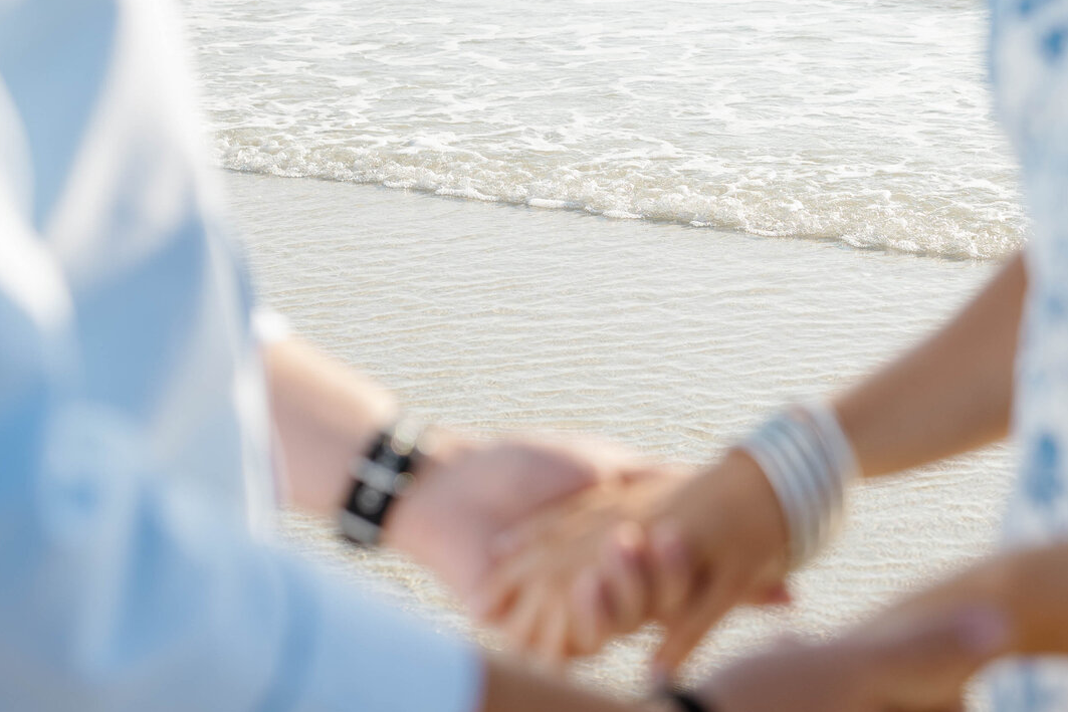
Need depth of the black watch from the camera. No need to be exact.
1.2 meters

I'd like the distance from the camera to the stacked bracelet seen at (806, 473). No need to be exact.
1.2 meters

